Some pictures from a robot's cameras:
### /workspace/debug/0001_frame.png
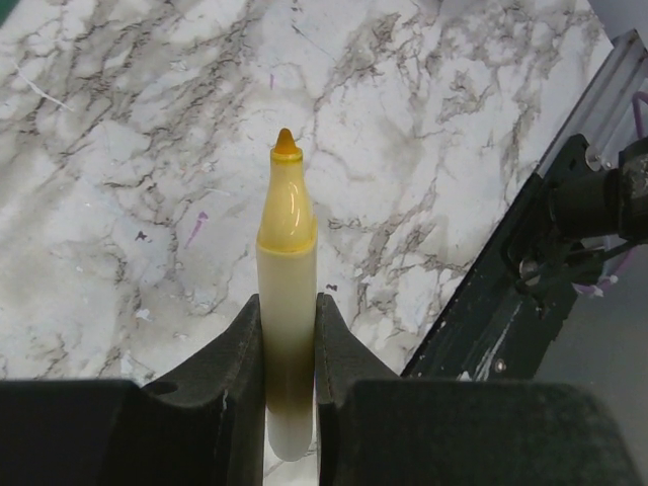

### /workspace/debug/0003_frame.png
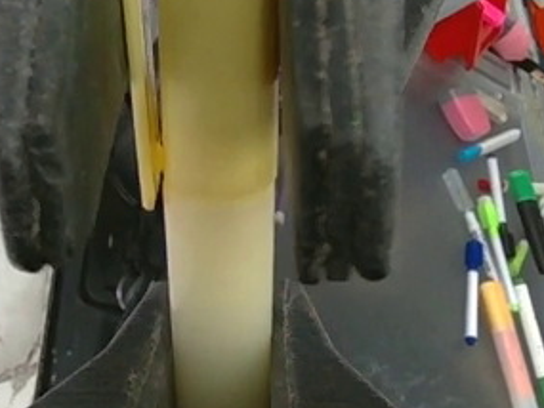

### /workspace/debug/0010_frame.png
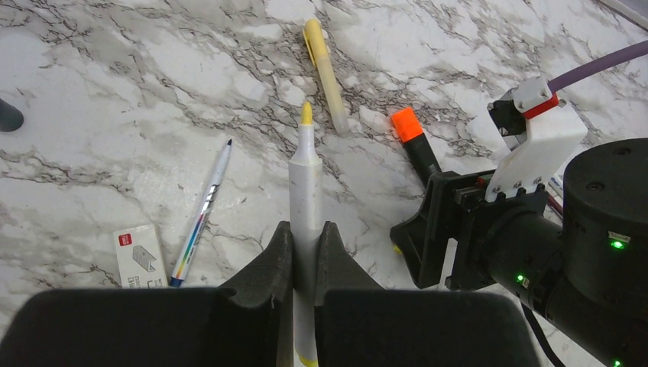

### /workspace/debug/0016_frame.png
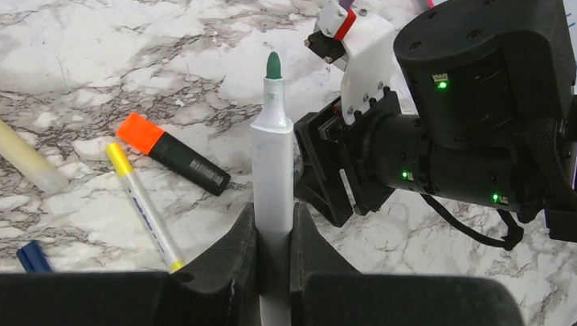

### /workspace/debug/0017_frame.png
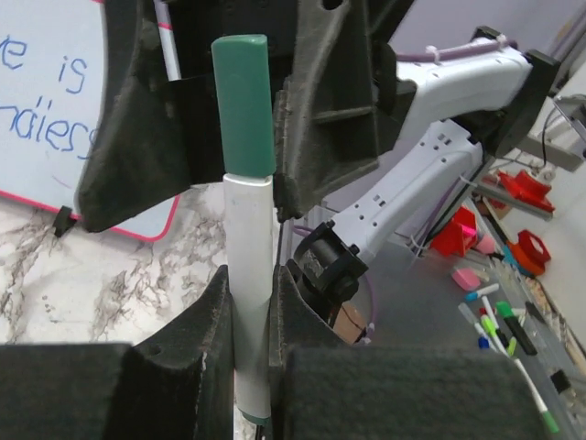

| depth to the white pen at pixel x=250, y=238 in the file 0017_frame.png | 106 mm |
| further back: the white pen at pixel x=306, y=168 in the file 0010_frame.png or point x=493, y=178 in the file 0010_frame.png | point x=493, y=178 in the file 0010_frame.png |
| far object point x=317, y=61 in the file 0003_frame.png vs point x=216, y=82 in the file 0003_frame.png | point x=216, y=82 in the file 0003_frame.png |
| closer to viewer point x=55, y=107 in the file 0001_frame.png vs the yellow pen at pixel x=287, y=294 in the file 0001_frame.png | the yellow pen at pixel x=287, y=294 in the file 0001_frame.png |
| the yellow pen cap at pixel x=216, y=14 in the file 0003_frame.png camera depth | 91 mm |
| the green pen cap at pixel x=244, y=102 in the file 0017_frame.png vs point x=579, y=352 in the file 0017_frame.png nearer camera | the green pen cap at pixel x=244, y=102 in the file 0017_frame.png |
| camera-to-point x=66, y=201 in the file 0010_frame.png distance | 259 mm |
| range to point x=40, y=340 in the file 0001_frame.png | 230 mm |
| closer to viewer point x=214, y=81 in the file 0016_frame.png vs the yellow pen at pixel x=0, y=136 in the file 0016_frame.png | the yellow pen at pixel x=0, y=136 in the file 0016_frame.png |
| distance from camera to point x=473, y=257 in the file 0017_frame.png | 922 mm |
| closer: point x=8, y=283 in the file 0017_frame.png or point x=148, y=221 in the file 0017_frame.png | point x=8, y=283 in the file 0017_frame.png |
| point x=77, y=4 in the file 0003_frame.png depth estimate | 68 mm |
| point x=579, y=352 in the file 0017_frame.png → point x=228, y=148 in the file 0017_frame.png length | 2911 mm |
